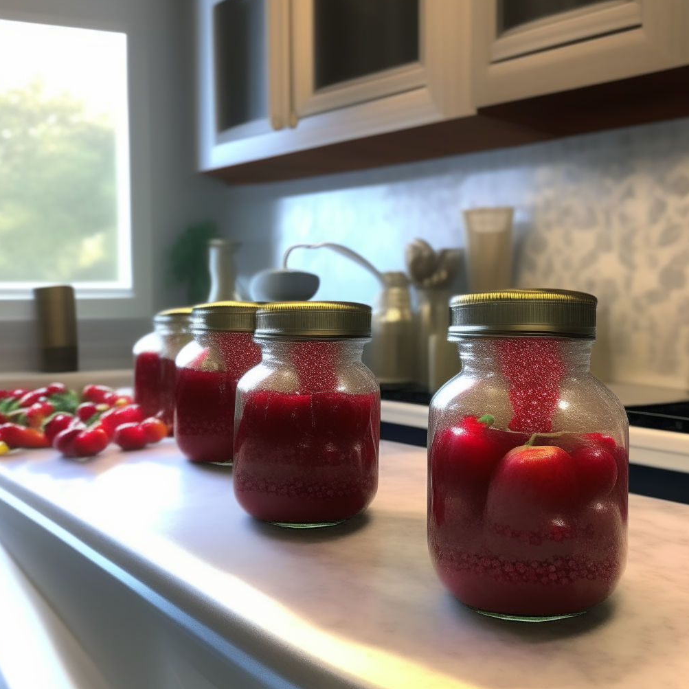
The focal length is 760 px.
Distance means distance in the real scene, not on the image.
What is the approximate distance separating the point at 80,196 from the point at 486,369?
2480mm

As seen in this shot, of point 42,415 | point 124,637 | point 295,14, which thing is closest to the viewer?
point 124,637

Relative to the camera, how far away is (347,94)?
182 centimetres

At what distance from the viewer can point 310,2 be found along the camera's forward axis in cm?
193

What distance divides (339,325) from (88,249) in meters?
2.28

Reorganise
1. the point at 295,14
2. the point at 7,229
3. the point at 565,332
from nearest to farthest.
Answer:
the point at 565,332 → the point at 295,14 → the point at 7,229

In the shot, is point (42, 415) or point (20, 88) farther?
point (20, 88)

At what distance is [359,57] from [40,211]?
1.41m

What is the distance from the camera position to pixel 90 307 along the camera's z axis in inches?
106

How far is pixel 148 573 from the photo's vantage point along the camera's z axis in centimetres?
60

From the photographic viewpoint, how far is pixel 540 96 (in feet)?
4.56

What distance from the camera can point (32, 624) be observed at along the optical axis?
0.88 m

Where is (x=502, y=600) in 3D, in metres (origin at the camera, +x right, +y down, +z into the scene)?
(0.10, 0.17, 0.49)

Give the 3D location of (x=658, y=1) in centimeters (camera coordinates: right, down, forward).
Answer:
(49, -54, 119)

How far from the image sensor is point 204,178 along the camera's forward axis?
2.90 metres

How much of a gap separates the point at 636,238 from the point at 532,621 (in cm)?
135

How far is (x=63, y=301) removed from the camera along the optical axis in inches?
96.2

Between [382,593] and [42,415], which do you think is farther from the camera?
[42,415]

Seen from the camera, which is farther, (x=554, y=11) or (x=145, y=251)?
(x=145, y=251)

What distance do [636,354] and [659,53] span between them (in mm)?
703

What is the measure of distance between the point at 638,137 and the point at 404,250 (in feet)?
2.11

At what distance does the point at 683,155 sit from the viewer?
1569 millimetres

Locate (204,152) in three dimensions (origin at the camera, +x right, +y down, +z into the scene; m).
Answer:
(-0.46, -0.63, 2.47)
